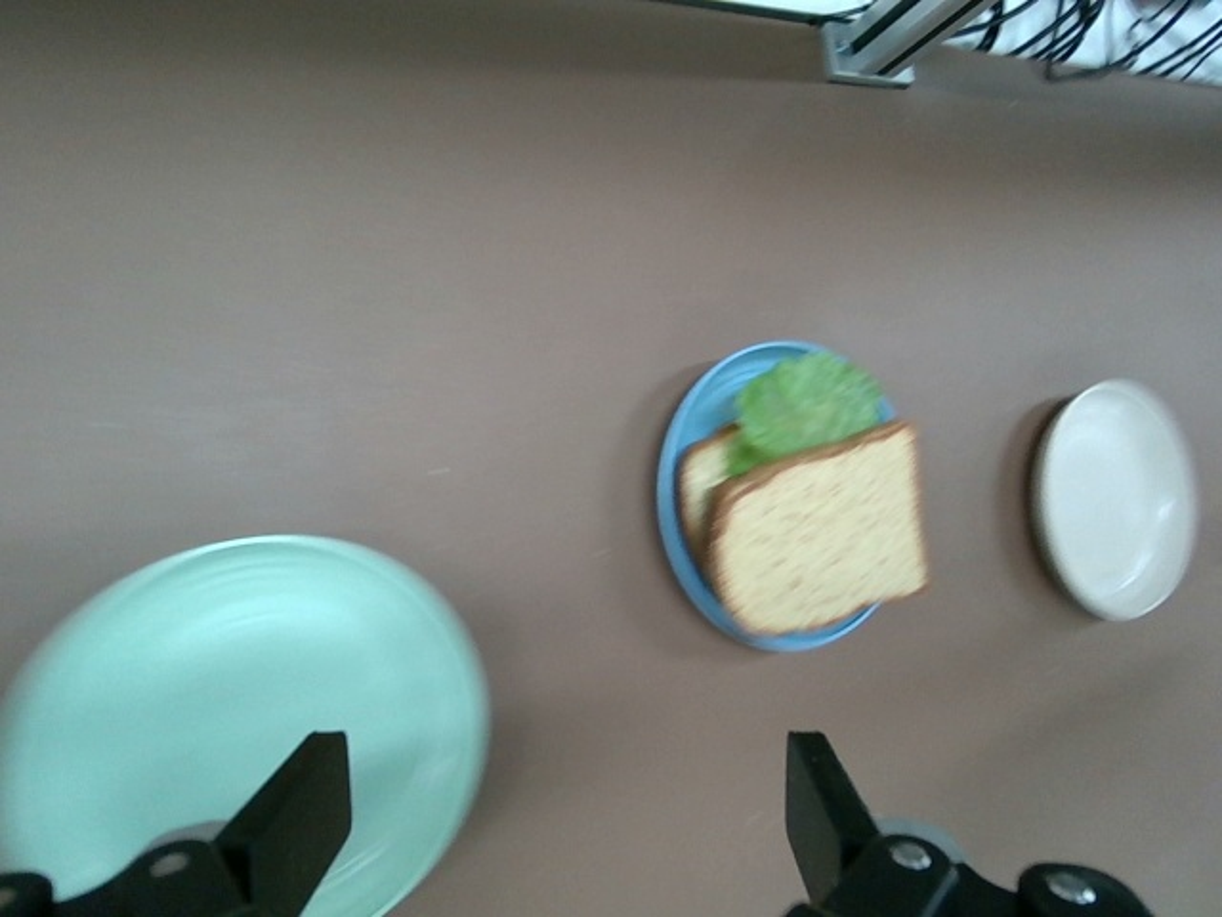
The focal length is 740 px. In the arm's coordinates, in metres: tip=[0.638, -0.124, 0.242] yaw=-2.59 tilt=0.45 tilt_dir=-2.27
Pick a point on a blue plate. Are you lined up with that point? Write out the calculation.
Blue plate: pixel (667, 478)
Where the gripper would land: (404, 613)
Error right in the picture ≈ 0.161 m
Error up in the picture ≈ 0.069 m
Picture right, in the arm's axes = (cos(yaw), sin(yaw)) = (cos(-2.59), sin(-2.59)) = (-0.852, -0.524)
Picture up, in the arm's axes = (-sin(yaw), cos(yaw)) = (0.524, -0.852)
Move = error right · picture right + error up · picture up = 0.161 · (-0.852, -0.524) + 0.069 · (0.524, -0.852) = (-0.101, -0.143) m
New position = tip + move = (0.638, -0.124) + (-0.101, -0.143) = (0.537, -0.267) m
Distance to move = √((-0.101)² + (-0.143)²) = 0.175 m
Lined up (within 0.02 m)? 0.175 ≥ 0.02, so no
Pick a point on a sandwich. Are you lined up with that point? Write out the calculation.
Sandwich: pixel (821, 530)
Where the gripper would land: (404, 613)
Error right in the picture ≈ 0.250 m
Error up in the picture ≈ 0.035 m
Picture right, in the arm's axes = (cos(yaw), sin(yaw)) = (cos(-2.59), sin(-2.59)) = (-0.852, -0.524)
Picture up, in the arm's axes = (-sin(yaw), cos(yaw)) = (0.524, -0.852)
Move = error right · picture right + error up · picture up = 0.250 · (-0.852, -0.524) + 0.035 · (0.524, -0.852) = (-0.195, -0.161) m
New position = tip + move = (0.638, -0.124) + (-0.195, -0.161) = (0.443, -0.285) m
Distance to move = √((-0.195)² + (-0.161)²) = 0.253 m
Lined up (within 0.02 m)? 0.253 ≥ 0.02, so no
